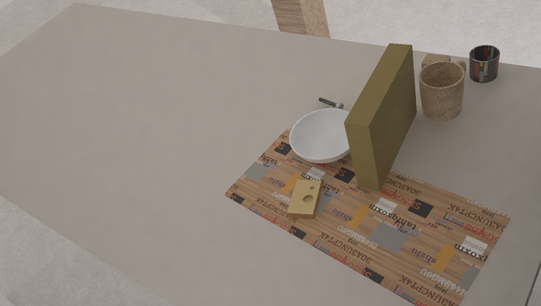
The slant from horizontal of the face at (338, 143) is 0 degrees.
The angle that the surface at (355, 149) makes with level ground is 90 degrees.
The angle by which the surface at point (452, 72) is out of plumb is 1 degree.
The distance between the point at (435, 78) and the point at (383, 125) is 23.3 cm.
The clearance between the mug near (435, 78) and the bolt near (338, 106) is 16.6 cm.
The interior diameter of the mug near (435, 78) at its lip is 7.6 cm.
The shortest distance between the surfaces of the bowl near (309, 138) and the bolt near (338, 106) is 4.2 cm.
